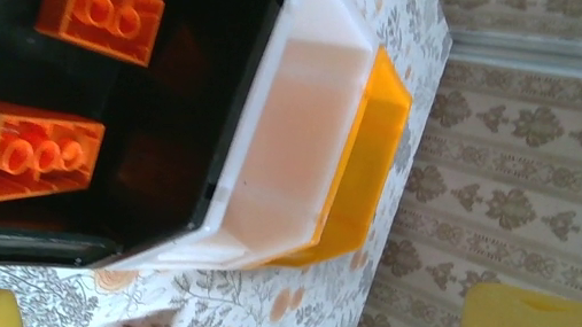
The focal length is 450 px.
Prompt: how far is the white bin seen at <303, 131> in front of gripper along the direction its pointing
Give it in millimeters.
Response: 201 millimeters.

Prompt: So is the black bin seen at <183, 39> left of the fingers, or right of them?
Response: Left.

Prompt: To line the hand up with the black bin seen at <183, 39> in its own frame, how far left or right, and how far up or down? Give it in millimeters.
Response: Left by 25 millimeters, up by 25 millimeters.

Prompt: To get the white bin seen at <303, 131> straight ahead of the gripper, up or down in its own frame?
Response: Down.

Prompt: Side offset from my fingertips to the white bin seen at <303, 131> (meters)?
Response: Right by 0.044 meters.

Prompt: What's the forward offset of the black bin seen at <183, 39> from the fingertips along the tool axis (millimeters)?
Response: 134 millimeters.

